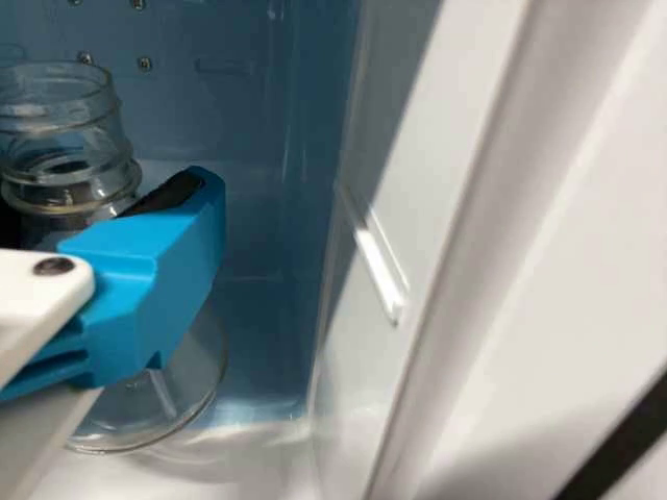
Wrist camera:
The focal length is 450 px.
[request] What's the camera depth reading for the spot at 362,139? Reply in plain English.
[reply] Measured from the camera, the spot at 362,139 is 14.8 centimetres away.
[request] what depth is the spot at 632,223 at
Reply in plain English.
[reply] The camera is separated from the spot at 632,223 by 7.4 centimetres.
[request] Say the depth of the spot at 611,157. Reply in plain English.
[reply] The range from the camera to the spot at 611,157 is 7.5 centimetres.
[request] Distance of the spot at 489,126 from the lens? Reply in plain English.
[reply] The estimated depth of the spot at 489,126 from the camera is 8.3 centimetres.
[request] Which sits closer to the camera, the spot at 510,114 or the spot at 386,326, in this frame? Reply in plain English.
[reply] In the comparison between the spot at 510,114 and the spot at 386,326, the closer to the camera is the spot at 510,114.
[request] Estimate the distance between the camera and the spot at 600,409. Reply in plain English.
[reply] The spot at 600,409 has a depth from the camera of 8.5 centimetres.
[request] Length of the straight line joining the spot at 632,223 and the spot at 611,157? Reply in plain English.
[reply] In the real scene, the spot at 632,223 and the spot at 611,157 are separated by 1.1 centimetres, point to point.
